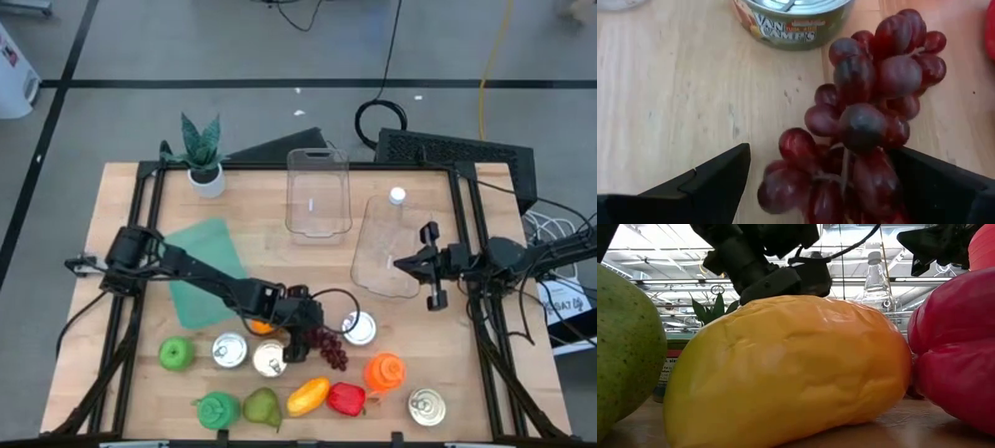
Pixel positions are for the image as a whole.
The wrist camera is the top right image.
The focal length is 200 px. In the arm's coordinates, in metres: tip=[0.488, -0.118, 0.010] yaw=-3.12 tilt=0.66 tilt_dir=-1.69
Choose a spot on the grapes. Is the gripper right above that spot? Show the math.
Grapes: pixel (865, 118)
Going straight down, the gripper lands at: (816, 149)
Error right in the picture ≈ 0.011 m
Error up in the picture ≈ 0.006 m
Picture right, in the arm's axes = (cos(yaw), sin(yaw)) = (cos(-3.12), sin(-3.12)) = (-1.000, -0.022)
Picture up, in the arm's axes = (-sin(yaw), cos(yaw)) = (0.022, -1.000)
Move = error right · picture right + error up · picture up = 0.011 · (-1.000, -0.022) + 0.006 · (0.022, -1.000) = (-0.011, -0.006) m
Target = tip + move = (0.488, -0.118) + (-0.011, -0.006) = (0.477, -0.124) m
Distance to move = √((-0.011)² + (-0.006)²) = 0.013 m
Lined up (within 0.02 m)? 0.013 < 0.02, so yes
